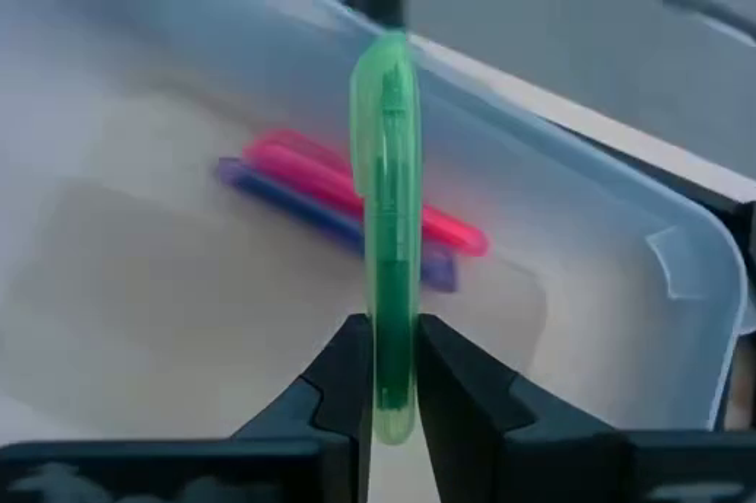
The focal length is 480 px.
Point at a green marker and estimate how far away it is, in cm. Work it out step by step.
Pixel: (383, 96)
Edges: (380, 39), (399, 442)
Apparent span = √((399 - 380)² + (442 - 39)²) = 403 px
Physical span ≈ 8.9 cm
Depth = focal length · physical span / apparent span = 480 · 8.9 / 403 = 10.6 cm
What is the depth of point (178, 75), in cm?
15.6
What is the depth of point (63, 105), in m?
0.150
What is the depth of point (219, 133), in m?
0.157
